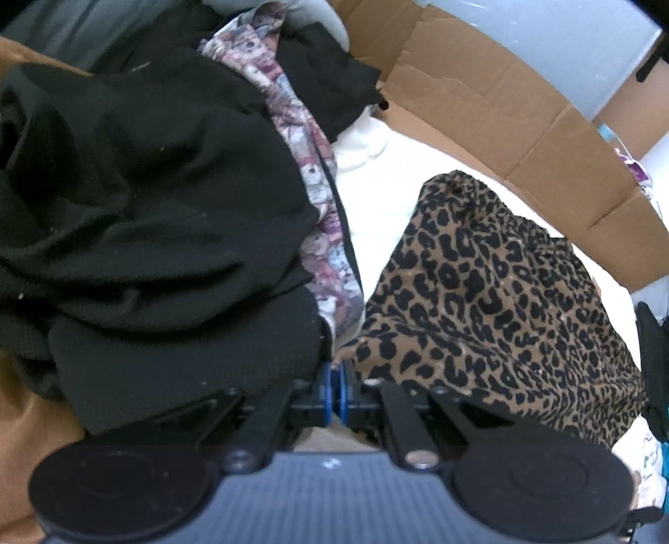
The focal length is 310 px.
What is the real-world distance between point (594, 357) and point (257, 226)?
15.09 inches

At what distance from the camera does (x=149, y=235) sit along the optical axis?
10.9 centimetres

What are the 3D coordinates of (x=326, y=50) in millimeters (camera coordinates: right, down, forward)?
(-10, -237, 234)

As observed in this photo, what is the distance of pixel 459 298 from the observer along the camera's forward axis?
24.8 cm

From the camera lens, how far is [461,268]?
24.9 centimetres

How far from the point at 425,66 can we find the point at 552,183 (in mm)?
302

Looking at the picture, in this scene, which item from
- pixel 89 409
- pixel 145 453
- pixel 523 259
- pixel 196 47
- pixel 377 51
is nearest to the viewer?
pixel 145 453

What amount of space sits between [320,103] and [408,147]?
6.17 inches

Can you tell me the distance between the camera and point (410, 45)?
376mm

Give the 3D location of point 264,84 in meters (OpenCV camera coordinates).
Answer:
(-0.058, -0.162, 0.197)

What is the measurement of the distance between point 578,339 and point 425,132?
1.298 ft

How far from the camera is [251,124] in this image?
184 mm

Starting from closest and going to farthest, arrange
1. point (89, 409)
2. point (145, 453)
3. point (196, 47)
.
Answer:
point (145, 453), point (89, 409), point (196, 47)

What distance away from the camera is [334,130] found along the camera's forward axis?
26.6 centimetres

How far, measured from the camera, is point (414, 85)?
1.413ft

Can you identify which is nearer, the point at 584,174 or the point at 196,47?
the point at 196,47

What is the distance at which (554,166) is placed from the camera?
0.402 m

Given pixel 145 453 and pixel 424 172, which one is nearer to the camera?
pixel 145 453

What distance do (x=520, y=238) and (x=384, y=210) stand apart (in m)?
0.190

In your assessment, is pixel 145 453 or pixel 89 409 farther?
pixel 89 409

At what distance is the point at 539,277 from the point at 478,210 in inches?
4.27

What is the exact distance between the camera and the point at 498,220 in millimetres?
326

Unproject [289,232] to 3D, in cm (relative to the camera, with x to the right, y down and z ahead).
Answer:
(-3.1, -3.8, 19.8)
